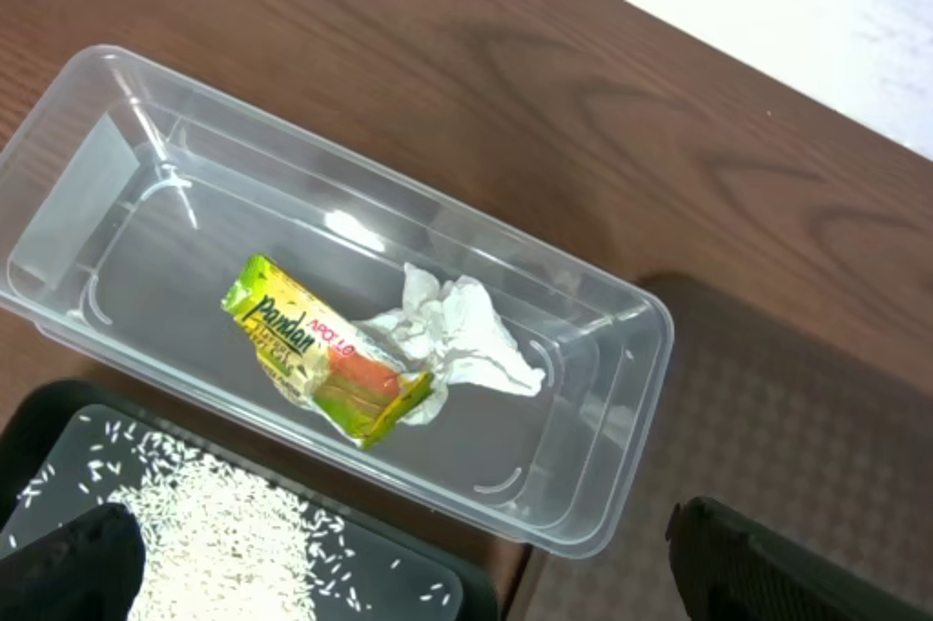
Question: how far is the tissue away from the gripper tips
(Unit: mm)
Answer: It's 247 mm.

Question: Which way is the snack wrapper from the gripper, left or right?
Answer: I'd say left.

